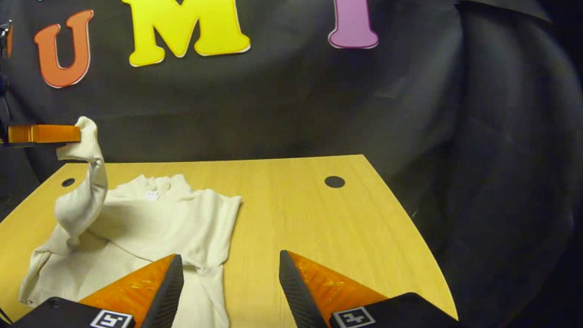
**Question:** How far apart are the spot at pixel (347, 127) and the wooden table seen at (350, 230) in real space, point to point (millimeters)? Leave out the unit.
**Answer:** 389

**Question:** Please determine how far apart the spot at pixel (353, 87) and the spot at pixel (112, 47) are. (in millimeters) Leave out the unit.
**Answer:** 741

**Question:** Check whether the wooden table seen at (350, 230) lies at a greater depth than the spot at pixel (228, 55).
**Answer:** No.

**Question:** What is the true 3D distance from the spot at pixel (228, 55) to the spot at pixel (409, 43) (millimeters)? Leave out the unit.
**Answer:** 567

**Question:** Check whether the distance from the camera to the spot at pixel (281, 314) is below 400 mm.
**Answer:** Yes.

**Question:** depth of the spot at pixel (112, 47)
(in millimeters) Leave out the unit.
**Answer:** 485

